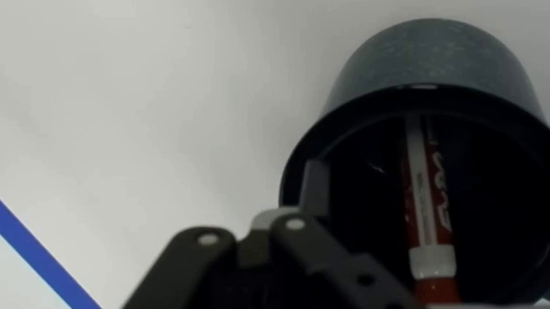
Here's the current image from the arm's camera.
<question>Based on this photo, what's the distance between the point at (266, 1) and the point at (322, 204) in mm? Digits only.</question>
<answer>141</answer>
<question>How much more distant than the point at (322, 204) is the point at (395, 77) in mm? Digits only.</question>
<answer>25</answer>
<question>How do the point at (241, 198) and the point at (266, 1) compare, which is closer to the camera?</question>
<answer>point at (266, 1)</answer>
<question>how far away is the point at (315, 187) from the camera in this shot
Answer in mm. Digits only.</question>
<answer>143</answer>
<question>Depth reading at the point at (64, 162) in mm? Digits only.</question>
<answer>333</answer>
<question>If I'm looking through this camera, how far away is the point at (157, 235) in mm? Digits only.</question>
<answer>343</answer>
